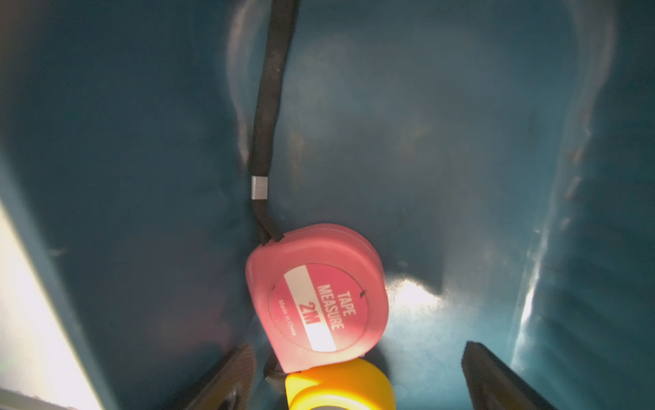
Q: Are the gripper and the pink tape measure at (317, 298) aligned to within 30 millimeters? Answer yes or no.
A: Yes
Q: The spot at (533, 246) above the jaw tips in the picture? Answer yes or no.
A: Yes.
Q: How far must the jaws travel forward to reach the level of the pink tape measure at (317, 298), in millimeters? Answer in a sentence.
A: Only counting the approach direction, the pink tape measure at (317, 298) is forward of the fingertip plane by 16 millimeters.
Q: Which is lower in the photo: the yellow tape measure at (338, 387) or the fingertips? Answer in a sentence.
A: The yellow tape measure at (338, 387) is lower in the photo.
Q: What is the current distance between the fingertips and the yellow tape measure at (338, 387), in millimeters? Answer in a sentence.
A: The gap from the gripper tips to the yellow tape measure at (338, 387) is around 38 millimeters.
